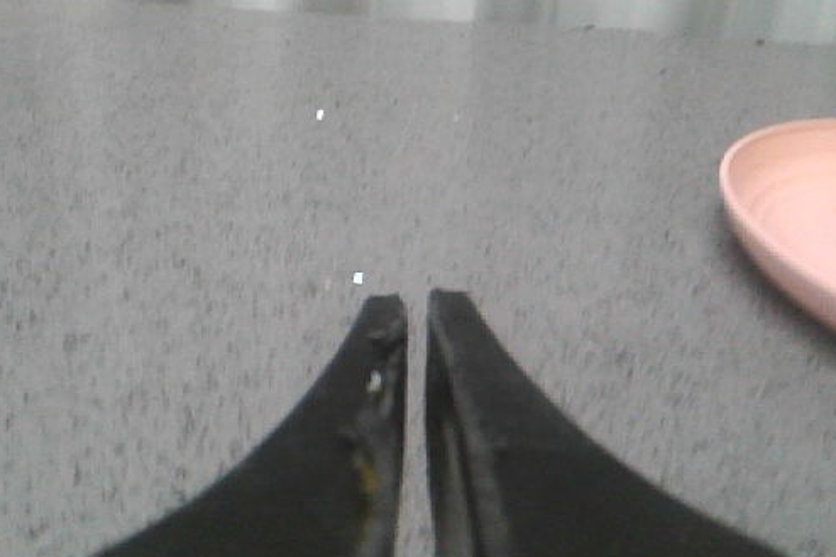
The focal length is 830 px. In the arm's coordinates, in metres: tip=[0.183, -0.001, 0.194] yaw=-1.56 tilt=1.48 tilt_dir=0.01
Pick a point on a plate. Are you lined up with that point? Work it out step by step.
Plate: pixel (819, 234)
Where the gripper would land, going straight down: below the picture
Error right in the picture ~ 0.183 m
Error up in the picture ~ 0.212 m
Picture right, in the arm's axes = (cos(yaw), sin(yaw)) = (cos(-1.56), sin(-1.56)) = (0.011, -1.000)
Picture up, in the arm's axes = (-sin(yaw), cos(yaw)) = (1.000, 0.011)
Move = error right * picture right + error up * picture up = 0.183 * (0.011, -1.000) + 0.212 * (1.000, 0.011) = (0.214, -0.181) m
Target = tip + move = (0.183, -0.001) + (0.214, -0.181) = (0.397, -0.182) m
Length of the move = sqrt(0.214**2 + (-0.181)**2) = 0.280 m
Lined up (within 0.02 m)? 0.280 >= 0.02, so no
